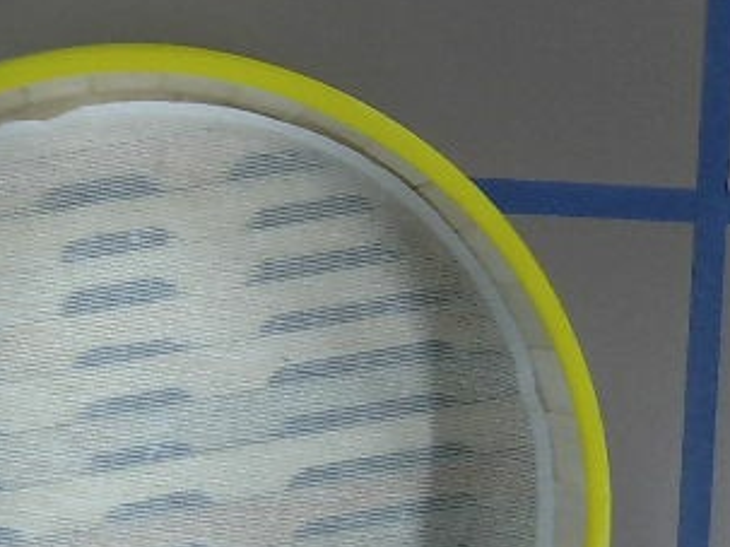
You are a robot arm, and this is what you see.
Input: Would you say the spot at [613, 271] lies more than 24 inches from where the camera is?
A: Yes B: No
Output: B: No
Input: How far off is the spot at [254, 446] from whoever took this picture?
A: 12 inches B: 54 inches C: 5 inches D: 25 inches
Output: A: 12 inches
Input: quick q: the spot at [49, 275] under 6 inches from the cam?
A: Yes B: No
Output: B: No
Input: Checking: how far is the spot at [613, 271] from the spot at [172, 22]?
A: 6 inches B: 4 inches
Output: A: 6 inches
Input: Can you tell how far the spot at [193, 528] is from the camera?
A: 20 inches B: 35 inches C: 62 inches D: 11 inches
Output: D: 11 inches
